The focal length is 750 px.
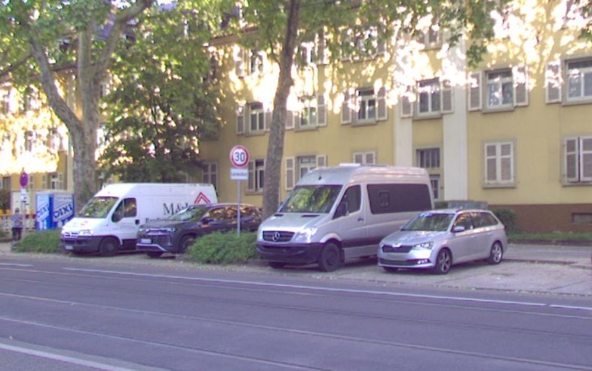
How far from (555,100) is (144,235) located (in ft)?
52.3

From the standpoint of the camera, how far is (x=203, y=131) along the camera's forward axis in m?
37.4

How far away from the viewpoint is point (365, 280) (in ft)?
55.0

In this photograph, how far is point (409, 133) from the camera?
32.3 meters

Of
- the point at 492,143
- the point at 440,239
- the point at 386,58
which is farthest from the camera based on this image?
the point at 386,58

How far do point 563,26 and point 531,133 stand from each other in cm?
404

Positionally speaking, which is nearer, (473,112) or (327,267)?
(327,267)

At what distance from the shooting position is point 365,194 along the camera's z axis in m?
19.3

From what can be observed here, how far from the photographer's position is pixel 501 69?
2958cm

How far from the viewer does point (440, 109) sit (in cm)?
3122

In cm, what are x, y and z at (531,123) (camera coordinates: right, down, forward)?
(913, -233, 2869)

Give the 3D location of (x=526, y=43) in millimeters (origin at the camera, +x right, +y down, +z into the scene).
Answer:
(8996, -5375, 28934)

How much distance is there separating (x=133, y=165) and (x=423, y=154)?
572 inches

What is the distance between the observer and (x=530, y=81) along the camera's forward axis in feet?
94.2

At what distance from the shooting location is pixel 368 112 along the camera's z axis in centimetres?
3427

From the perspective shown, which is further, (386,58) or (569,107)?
(386,58)

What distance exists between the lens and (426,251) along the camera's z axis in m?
16.9

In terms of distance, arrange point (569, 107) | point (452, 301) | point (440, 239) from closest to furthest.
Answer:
point (452, 301)
point (440, 239)
point (569, 107)

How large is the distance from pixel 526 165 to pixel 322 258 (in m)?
13.9

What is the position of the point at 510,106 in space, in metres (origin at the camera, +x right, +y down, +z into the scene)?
(8.57, -3.02, 29.46)

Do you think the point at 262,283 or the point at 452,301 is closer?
the point at 452,301

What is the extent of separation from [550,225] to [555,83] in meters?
5.21

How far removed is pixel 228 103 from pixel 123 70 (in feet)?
19.4
